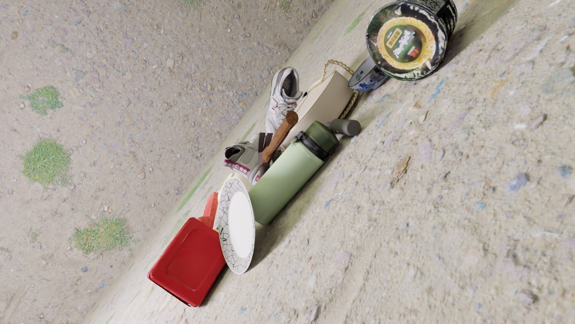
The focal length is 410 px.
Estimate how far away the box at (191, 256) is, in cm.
89.4
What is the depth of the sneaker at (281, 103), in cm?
112.2
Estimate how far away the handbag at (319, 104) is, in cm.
97.7
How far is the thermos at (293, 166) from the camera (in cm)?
82.9
